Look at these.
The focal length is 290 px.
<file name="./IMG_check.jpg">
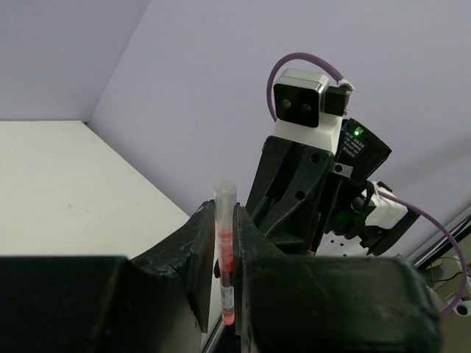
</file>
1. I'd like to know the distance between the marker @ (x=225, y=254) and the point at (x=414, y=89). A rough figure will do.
71 centimeters
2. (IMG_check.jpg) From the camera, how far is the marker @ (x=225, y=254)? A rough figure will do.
16 centimeters
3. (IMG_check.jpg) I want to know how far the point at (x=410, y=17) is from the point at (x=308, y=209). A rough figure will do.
66 centimeters
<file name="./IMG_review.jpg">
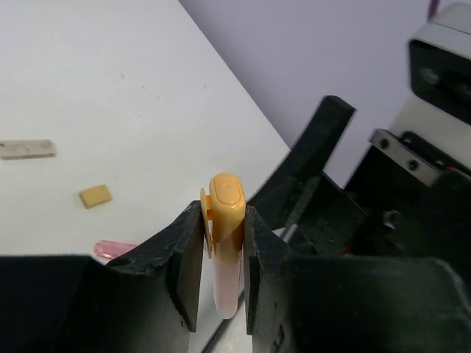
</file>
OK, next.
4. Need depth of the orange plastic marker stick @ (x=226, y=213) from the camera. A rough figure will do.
12 centimeters
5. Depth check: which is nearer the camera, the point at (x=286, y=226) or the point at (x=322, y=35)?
the point at (x=286, y=226)
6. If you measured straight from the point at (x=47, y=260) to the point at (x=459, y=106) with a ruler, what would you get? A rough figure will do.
17 centimeters
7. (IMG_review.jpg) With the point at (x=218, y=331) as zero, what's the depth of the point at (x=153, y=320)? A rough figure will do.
-34 centimeters
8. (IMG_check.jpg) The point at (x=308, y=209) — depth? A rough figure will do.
23 centimeters
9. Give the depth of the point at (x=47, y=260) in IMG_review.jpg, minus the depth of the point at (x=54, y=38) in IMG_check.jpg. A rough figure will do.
-63 centimeters
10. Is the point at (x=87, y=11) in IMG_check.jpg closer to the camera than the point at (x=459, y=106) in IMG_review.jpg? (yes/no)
no
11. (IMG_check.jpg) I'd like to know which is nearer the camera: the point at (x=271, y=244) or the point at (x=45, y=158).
the point at (x=271, y=244)
